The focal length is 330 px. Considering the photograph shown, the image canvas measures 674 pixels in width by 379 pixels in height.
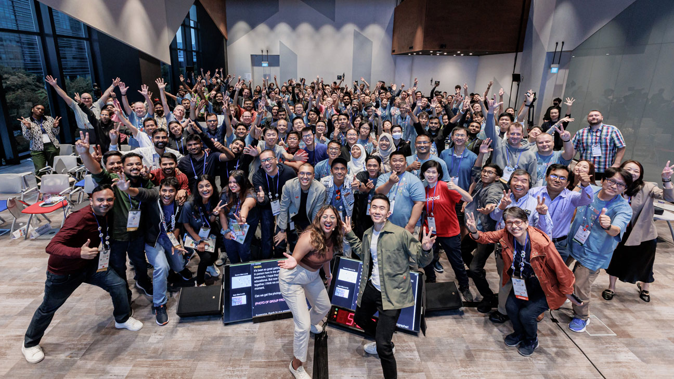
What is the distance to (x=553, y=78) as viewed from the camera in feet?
35.7

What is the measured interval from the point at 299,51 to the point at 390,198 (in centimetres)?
1676

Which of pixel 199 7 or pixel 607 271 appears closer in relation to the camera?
pixel 607 271

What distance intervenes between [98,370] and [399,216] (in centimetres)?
299

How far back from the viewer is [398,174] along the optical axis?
11.7ft

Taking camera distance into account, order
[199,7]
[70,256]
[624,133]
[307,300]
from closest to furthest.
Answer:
[70,256] < [307,300] < [624,133] < [199,7]

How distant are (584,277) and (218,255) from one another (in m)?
3.87

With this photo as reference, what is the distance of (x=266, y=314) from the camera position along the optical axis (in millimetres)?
3412

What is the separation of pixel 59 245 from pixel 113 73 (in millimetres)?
8968

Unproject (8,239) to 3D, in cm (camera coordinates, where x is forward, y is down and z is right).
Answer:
(486, 73, -477)

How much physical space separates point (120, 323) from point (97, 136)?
12.8 feet

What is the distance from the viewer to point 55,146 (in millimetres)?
6355

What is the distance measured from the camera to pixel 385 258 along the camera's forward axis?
262 centimetres

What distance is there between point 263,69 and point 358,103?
11088 millimetres

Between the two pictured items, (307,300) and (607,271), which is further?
(607,271)

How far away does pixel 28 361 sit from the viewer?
2.83m

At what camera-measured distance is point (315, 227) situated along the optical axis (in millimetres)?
2707

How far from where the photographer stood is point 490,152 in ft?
15.1

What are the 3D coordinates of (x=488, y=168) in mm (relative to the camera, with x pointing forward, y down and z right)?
(3551, -227, 1605)

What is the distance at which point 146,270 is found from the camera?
3637 millimetres

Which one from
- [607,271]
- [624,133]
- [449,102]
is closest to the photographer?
[607,271]

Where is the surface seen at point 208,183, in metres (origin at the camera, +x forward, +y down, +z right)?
(3.47, -0.06, -1.33)

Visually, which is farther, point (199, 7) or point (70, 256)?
point (199, 7)
